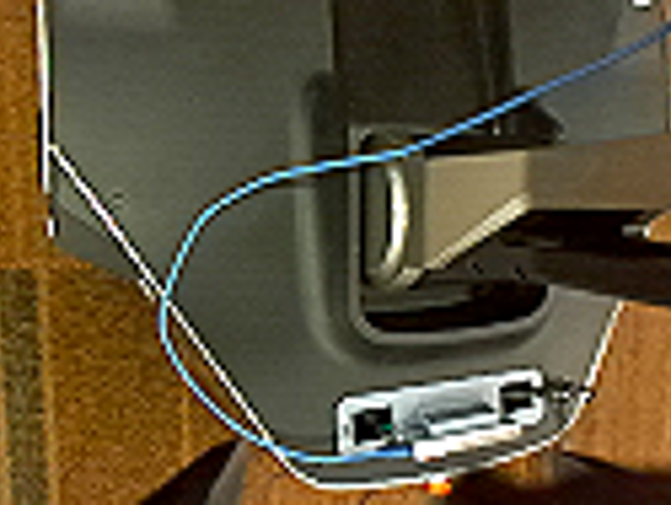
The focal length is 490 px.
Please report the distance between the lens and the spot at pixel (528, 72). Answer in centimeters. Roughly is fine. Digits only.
50
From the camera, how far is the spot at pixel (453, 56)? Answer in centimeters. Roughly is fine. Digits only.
50
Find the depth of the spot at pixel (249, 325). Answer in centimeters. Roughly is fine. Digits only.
39
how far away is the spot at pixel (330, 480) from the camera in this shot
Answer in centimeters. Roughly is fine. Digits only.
45
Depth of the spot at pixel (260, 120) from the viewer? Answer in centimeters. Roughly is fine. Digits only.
39
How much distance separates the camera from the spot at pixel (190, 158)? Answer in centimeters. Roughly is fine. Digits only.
38
